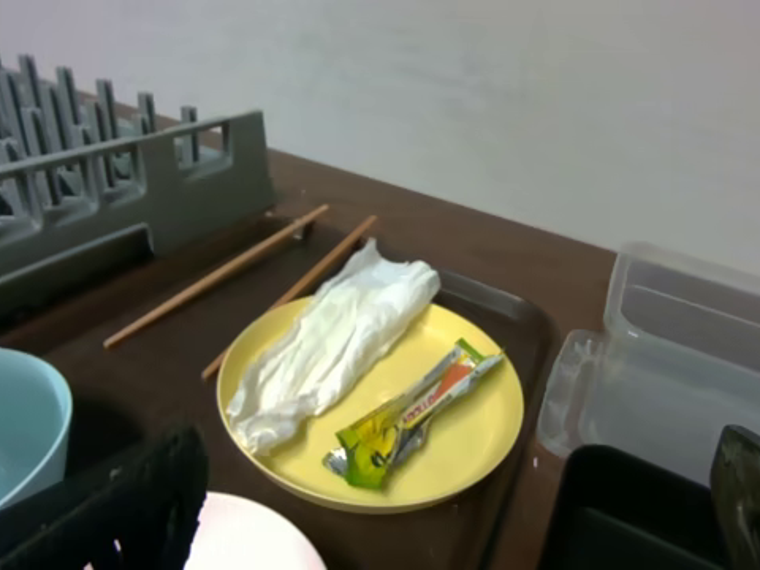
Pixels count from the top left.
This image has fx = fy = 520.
**Question:** If something struck the light-blue bowl at <11, 388> on its right as seen in the photo, would the light-blue bowl at <11, 388> move toward the middle or the edge of the frame?
**Answer:** the edge

**Question:** Which way, right or left, should you tell someone standing behind the camera and facing the same way to turn so the dark-brown serving tray at <138, 390> is straight ahead?
**Answer:** left

**Question:** For a grab at the centre of this view, which way should the robot correct to get the dark-brown serving tray at <138, 390>, right or left?
**Answer:** left

